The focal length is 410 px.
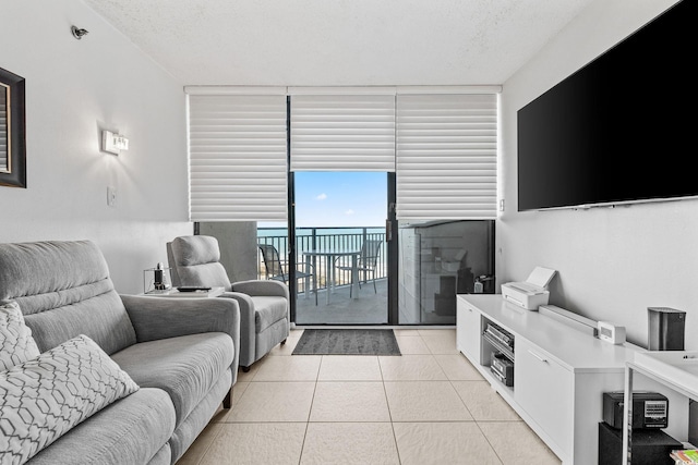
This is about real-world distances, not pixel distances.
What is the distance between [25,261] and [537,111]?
10.5ft

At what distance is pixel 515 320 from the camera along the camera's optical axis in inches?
105

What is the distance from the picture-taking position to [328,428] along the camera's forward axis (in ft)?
7.38

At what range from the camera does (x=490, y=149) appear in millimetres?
4203

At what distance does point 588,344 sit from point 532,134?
163cm

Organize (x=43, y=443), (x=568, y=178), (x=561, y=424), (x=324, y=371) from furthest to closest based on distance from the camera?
(x=324, y=371) > (x=568, y=178) > (x=561, y=424) > (x=43, y=443)

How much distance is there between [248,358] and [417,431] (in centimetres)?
137

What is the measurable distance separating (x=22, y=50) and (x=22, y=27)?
114mm

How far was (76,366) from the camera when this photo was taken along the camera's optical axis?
4.66 feet

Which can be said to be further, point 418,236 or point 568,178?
point 418,236

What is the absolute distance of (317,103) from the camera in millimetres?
4188

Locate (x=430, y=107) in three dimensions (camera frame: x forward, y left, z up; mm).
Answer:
(4195, -838, 1294)

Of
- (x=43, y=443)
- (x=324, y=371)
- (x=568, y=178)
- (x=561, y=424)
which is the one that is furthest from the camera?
(x=324, y=371)

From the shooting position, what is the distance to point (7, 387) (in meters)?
1.17

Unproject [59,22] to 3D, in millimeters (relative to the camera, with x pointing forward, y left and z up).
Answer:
(2342, 1667, 1212)

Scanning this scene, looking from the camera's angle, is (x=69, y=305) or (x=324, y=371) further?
(x=324, y=371)

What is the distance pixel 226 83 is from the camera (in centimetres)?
407

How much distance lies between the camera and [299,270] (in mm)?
4414

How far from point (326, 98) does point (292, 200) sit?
111 centimetres

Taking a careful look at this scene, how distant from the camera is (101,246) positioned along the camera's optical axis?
276 centimetres

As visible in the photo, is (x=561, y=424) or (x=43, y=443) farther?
(x=561, y=424)

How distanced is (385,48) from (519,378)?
2584 millimetres

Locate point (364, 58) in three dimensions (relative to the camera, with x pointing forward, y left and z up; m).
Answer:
(3.45, -0.13, 1.48)
